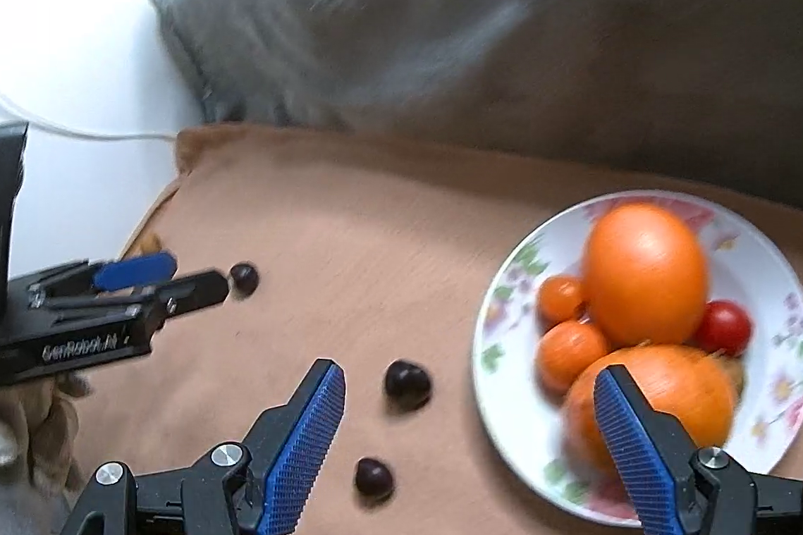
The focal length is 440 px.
Prompt: Which vertical edge of the picture, right or left, is nearest to the flowered plate seen at (751,274)?
Response: right

Prompt: Would cropping away the right half of this picture keep the red tomato seen at (727,328) in view?
Response: no

Prompt: Turning the picture a quarter turn counterclockwise, is the smaller dark fruit seen at (406,379) then above or below the red tomato seen at (727,328)?
Response: below

